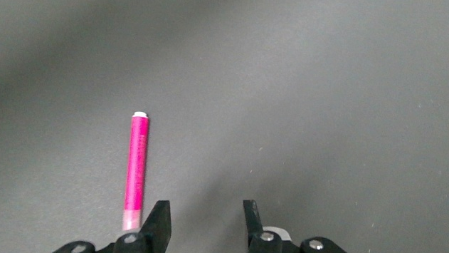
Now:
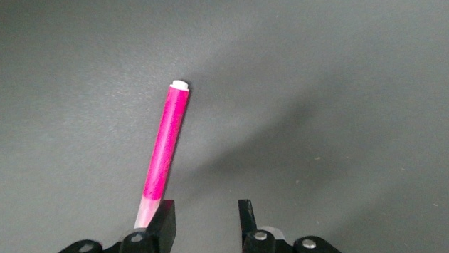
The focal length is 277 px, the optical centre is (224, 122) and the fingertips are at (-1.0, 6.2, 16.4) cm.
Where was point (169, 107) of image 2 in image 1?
[134, 131]
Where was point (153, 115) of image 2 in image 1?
[120, 144]
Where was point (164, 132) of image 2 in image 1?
[134, 151]
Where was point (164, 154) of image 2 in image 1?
[137, 170]
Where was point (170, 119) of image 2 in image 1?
[137, 141]
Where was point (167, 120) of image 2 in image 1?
[135, 143]
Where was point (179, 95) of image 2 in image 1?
[141, 121]
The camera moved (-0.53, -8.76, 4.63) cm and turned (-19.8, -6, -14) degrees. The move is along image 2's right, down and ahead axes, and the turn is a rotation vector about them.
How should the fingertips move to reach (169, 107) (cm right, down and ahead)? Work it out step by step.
In image 1: (134, 131)
Lens distortion: small
With the camera's turn undone = (134, 131) rotated by (19.8, 6, 14) degrees = (173, 14)
Parallax in y = 14 - 107 = -93 px
Pixels from centre = 14 - 122 = -108 px
Depth = (focal length × move down - pixels from centre × move ahead) / parallax = (277 × (-8.76) - (-108) × 4.63) / (-93) = (-2426.52 - (-500.04)) / (-93) = -1926.48 / (-93) = 20.7 cm
Right of the camera = (x - centre x) × depth / focal length = (169 - 224) × 20.7 / 277 = -4.1 cm
Down from the camera = (y - centre y) × depth / focal length = (107 - 122) × 20.7 / 277 = -1.1 cm
From the fingertips = (right, down, depth) - fingertips = (-4.1, -1.1, 20.7) - (-1.0, 6.2, 16.4) = (-3.1, -7.3, 4.3) cm
Between the fingers? no
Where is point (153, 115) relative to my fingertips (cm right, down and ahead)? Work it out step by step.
In image 1: (120, 144)
Lens distortion: small
With the camera's turn undone = (120, 144) rotated by (19.8, 6, 14) degrees = (157, 25)
Parallax in y = 25 - 115 = -90 px
Pixels from centre = 25 - 122 = -97 px
Depth = (focal length × move down - pixels from centre × move ahead) / parallax = (277 × (-8.76) - (-97) × 4.63) / (-90) = (-2426.52 - (-449.11)) / (-90) = -1977.41 / (-90) = 22.0 cm
Right of the camera = (x - centre x) × depth / focal length = (153 - 224) × 22.0 / 277 = -5.6 cm
Down from the camera = (y - centre y) × depth / focal length = (115 - 122) × 22.0 / 277 = -0.6 cm
From the fingertips = (right, down, depth) - fingertips = (-5.6, -0.6, 22.0) - (-1.0, 6.2, 16.4) = (-4.6, -6.8, 5.6) cm
Between the fingers? no
